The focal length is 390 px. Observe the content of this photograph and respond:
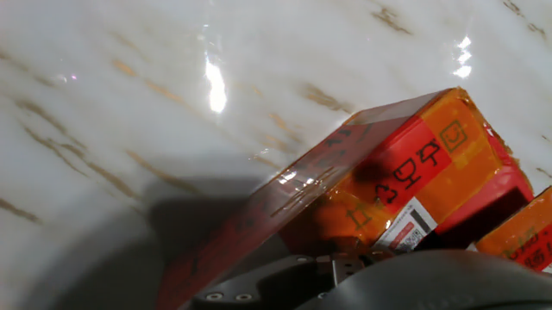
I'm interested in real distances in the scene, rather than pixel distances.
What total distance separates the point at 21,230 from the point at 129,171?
92 mm

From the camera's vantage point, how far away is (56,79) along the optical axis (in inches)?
11.98

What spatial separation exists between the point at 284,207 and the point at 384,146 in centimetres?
6.8

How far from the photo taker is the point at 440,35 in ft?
1.226

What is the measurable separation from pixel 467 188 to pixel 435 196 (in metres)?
0.021

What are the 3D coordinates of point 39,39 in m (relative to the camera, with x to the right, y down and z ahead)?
(-0.186, -0.090, 0.300)

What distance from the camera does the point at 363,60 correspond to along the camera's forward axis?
0.359 m

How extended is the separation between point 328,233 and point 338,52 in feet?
0.665

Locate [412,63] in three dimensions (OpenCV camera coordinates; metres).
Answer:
(0.124, -0.088, 0.370)

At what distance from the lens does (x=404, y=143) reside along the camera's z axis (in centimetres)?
21.2

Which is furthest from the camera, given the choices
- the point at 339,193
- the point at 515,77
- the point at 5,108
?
the point at 515,77

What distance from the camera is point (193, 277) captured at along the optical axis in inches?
9.18

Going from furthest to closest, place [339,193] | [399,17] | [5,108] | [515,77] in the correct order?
1. [515,77]
2. [399,17]
3. [5,108]
4. [339,193]

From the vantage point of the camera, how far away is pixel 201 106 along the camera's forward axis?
330 millimetres

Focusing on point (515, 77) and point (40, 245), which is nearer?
point (40, 245)

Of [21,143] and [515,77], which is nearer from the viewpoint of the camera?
[21,143]

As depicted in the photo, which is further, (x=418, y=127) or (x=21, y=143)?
(x=21, y=143)

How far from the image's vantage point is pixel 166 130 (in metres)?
0.325

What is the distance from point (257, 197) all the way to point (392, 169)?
0.450 feet

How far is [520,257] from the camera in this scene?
220 millimetres

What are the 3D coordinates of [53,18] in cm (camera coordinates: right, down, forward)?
(-17.5, -10.7, 30.1)

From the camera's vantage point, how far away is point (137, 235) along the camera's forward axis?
325mm

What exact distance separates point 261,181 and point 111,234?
0.429 feet
